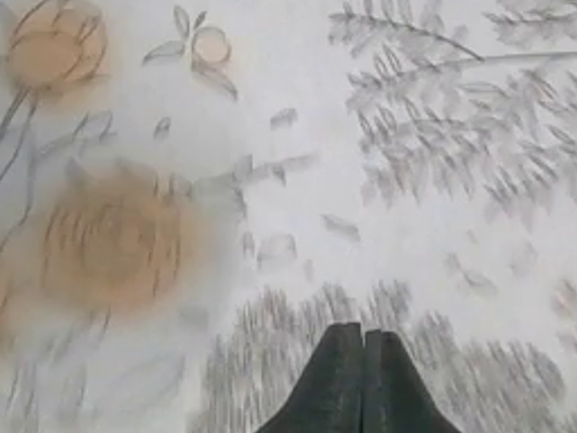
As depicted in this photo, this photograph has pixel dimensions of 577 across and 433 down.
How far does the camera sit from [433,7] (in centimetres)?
21.0

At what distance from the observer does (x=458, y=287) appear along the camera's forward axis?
0.718ft

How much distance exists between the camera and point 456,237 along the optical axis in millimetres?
217

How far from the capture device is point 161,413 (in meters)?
0.202

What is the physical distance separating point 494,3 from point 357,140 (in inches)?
1.76

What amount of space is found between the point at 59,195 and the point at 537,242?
10.8 cm

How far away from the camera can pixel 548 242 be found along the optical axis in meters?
0.224

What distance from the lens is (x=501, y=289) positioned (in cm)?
22.2

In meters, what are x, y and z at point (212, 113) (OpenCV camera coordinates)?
(-0.015, -0.021, 0.199)

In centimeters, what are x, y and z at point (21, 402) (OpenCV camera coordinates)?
(-5.1, 3.6, 19.4)

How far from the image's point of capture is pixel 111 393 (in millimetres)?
199

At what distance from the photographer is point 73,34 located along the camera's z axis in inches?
7.46

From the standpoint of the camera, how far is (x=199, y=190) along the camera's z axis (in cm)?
19.9

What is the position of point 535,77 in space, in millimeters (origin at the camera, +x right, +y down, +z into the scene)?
(57, -32, 219)

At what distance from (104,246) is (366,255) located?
56 millimetres

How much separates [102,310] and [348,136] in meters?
0.062
